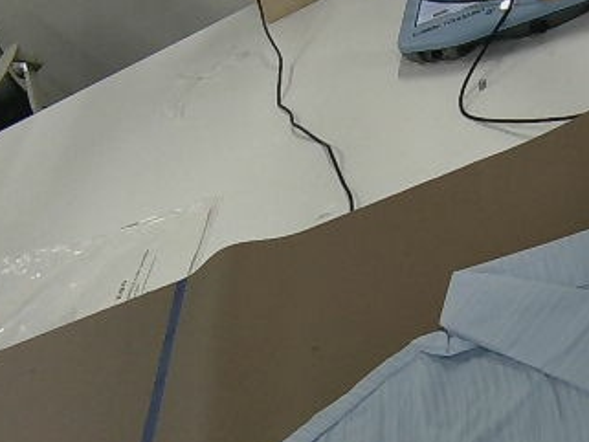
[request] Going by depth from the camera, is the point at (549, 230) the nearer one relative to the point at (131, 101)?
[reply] yes
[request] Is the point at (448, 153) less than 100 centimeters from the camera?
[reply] yes
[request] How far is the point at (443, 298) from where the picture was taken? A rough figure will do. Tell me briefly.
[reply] 48 centimeters.
